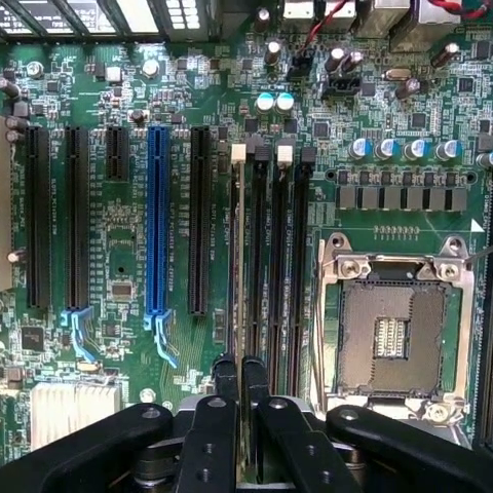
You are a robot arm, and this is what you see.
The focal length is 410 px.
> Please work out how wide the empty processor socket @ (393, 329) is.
roughly 0.048 m
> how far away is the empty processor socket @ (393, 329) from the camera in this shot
roughly 0.198 m
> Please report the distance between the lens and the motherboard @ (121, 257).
roughly 0.205 m
